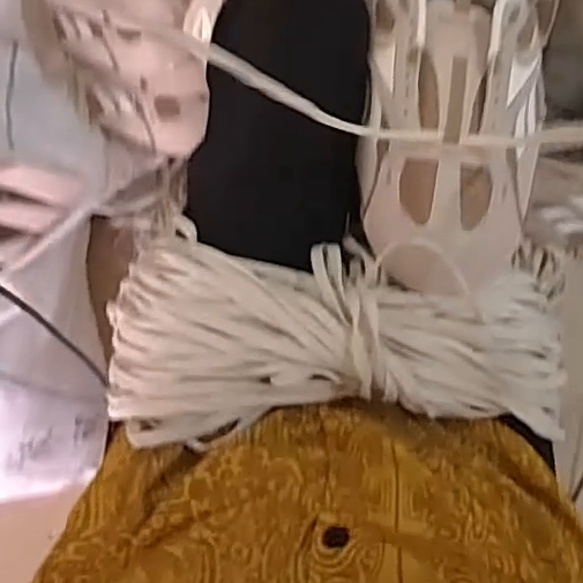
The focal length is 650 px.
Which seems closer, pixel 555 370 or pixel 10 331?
pixel 555 370

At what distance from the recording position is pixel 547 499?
41.3 centimetres

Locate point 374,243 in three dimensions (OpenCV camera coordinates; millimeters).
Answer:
(58, -36, 442)

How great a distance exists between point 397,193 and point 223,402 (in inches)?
6.79

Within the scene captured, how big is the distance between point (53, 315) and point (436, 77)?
1.610 feet

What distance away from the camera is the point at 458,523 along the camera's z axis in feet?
1.231

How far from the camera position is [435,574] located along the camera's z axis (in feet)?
1.043

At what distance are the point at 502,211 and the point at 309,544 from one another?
235mm

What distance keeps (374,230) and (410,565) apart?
0.203m

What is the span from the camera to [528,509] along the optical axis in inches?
16.19

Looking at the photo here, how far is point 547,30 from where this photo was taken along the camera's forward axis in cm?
69.7

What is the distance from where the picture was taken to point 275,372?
40.9cm

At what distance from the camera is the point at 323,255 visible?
0.440 metres

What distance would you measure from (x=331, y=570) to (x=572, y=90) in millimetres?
645

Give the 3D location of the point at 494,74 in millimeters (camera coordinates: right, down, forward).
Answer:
(142, -152, 422)

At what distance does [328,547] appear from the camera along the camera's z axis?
33.8cm

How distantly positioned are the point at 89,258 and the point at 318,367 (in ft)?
1.562

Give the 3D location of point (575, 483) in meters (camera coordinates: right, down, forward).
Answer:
(0.334, 0.213, 0.788)

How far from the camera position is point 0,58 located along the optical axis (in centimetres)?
74.9
